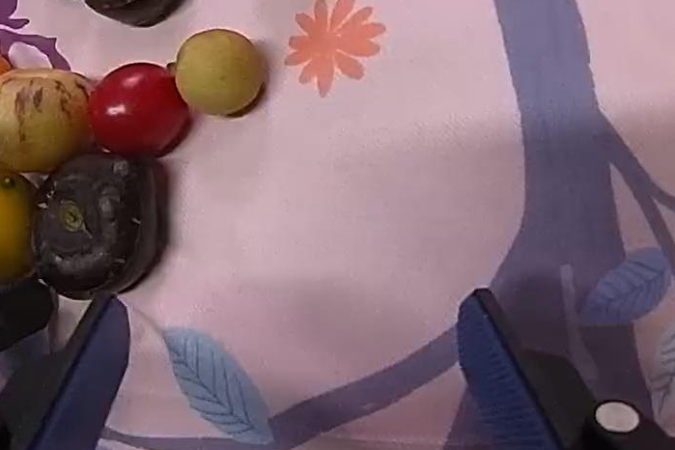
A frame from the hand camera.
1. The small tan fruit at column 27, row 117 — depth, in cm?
About 17.3 cm from the camera.
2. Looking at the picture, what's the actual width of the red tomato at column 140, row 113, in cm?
My estimate is 3.2 cm.
